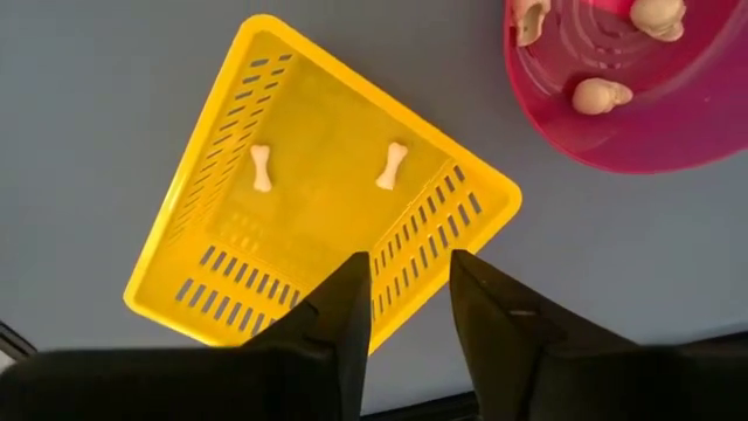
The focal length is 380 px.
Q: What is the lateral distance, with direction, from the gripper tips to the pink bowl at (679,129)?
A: Right: 0.113 m.
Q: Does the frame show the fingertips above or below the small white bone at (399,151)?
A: Below.
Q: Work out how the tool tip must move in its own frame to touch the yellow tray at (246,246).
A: Left: 0.086 m, then down: 0.043 m, then forward: 0.105 m.
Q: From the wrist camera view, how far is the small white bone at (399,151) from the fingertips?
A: 0.089 m.
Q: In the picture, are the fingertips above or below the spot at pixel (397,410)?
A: Above.
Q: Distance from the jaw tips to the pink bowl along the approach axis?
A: 0.060 m.
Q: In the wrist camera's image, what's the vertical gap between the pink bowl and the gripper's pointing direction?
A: Up: 0.032 m.
